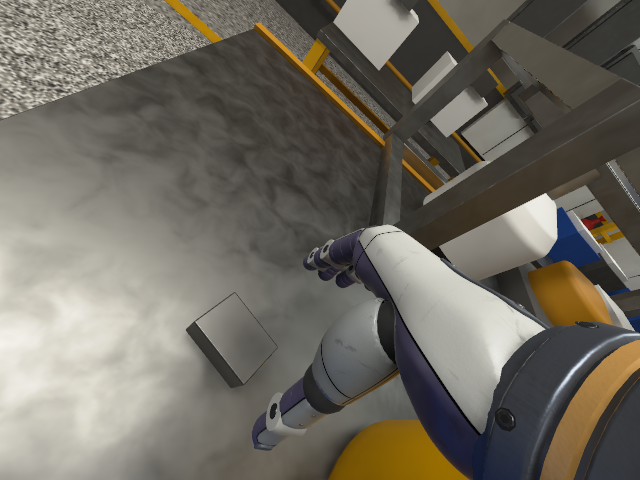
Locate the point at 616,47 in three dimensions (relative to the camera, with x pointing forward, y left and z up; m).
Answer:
(2.908, -3.261, 2.117)

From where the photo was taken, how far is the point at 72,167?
32.6 centimetres

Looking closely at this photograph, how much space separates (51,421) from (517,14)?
450.1cm

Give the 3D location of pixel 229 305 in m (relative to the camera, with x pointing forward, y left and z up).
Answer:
(0.322, 0.110, -0.080)

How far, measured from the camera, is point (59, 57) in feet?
4.288

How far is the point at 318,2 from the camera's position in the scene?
337.5 cm

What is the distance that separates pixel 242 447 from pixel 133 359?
15.4 centimetres

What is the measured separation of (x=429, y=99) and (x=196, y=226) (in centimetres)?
84.0

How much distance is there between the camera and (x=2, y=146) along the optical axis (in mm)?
294

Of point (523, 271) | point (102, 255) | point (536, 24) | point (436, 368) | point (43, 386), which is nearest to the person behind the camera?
point (436, 368)

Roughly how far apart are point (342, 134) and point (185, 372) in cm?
74.2

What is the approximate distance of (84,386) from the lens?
0.246 meters

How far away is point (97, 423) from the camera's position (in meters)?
0.240

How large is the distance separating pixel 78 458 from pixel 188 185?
32.9cm

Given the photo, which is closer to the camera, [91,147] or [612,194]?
[91,147]

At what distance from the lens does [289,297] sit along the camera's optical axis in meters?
0.427

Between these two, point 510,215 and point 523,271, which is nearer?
point 510,215

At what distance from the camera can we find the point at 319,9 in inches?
134.66

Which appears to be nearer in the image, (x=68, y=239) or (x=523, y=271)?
(x=68, y=239)

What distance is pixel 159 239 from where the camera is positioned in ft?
1.141

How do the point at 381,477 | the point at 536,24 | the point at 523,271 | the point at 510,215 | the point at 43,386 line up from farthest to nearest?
the point at 536,24 → the point at 523,271 → the point at 510,215 → the point at 381,477 → the point at 43,386

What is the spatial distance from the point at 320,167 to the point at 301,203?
0.155 m

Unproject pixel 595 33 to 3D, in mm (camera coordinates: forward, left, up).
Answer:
(2872, -2993, 2243)
